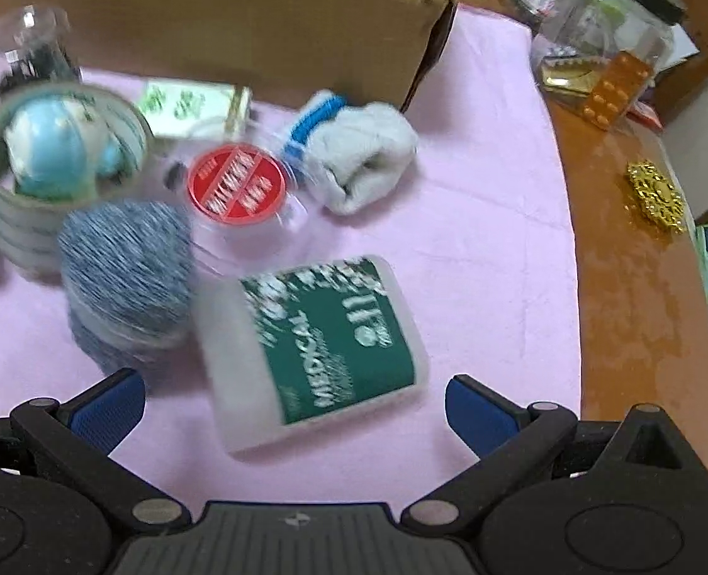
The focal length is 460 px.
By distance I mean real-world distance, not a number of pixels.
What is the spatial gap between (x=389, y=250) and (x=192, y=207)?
105 mm

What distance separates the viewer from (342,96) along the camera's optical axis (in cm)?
25.6

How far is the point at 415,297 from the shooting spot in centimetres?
23.5

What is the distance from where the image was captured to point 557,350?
244 mm

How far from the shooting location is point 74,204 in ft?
0.503

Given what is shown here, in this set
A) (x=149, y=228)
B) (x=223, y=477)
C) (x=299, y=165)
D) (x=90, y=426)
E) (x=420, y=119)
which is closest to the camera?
(x=90, y=426)

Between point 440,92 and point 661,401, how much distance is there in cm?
26.2

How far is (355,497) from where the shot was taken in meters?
0.186

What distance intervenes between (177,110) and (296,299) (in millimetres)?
134

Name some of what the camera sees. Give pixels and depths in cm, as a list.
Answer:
- rolled white sock [357,151]: 21.2 cm
- cardboard box [213,6]: 20.3 cm
- green-labelled medical packet [320,346]: 16.8 cm
- red-lidded round tub [238,185]: 19.3 cm
- round wooden table [622,214]: 32.0 cm
- blue knitted roll [128,264]: 13.6 cm

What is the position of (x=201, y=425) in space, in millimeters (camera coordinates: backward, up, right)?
(-183, -58, -62)

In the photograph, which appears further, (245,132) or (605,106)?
(605,106)

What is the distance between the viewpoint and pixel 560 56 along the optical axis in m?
0.344

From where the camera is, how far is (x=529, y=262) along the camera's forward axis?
0.874 ft

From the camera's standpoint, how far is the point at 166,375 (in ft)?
0.612

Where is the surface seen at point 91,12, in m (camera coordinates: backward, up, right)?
(-0.205, 0.160, -0.147)

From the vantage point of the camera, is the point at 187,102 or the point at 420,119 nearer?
the point at 187,102

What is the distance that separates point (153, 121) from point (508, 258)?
0.695ft
